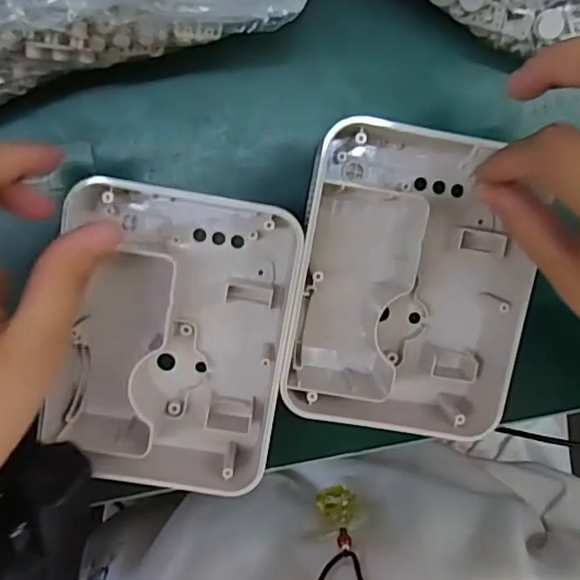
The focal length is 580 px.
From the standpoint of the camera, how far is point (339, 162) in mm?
264

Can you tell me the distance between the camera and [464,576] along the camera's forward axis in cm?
20.0

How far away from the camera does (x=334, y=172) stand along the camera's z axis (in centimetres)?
26.5

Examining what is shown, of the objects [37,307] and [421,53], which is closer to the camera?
[37,307]

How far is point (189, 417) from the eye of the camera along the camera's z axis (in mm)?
280

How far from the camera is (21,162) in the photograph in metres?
0.195

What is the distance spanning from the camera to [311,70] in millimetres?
267

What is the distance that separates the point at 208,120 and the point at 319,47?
6.1 centimetres

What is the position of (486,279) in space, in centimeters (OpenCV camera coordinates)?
(9.5, -0.5, 27.9)

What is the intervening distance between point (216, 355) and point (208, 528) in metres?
0.078

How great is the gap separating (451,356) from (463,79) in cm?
13.0

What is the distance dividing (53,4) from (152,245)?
0.394 feet

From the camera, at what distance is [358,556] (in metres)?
0.220

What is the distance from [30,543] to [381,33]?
25.8cm

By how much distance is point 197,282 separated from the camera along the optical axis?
27.6 centimetres

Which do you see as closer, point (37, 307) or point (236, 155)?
point (37, 307)

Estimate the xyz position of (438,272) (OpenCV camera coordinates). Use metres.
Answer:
(0.072, -0.009, 0.281)

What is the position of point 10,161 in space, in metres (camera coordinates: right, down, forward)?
(-0.092, -0.042, 0.190)

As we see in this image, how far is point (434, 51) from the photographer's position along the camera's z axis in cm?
26.3
